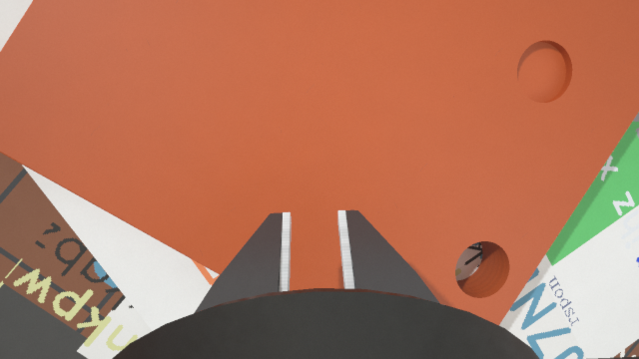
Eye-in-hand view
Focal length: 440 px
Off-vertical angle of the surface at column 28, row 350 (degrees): 90
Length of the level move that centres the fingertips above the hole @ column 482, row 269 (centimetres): 8
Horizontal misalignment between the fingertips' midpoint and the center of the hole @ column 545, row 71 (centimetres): 10
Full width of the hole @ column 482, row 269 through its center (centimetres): 2
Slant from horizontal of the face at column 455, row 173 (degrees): 0
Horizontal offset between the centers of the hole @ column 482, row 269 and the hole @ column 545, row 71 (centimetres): 8
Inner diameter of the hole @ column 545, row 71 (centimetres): 2
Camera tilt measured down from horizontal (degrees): 78
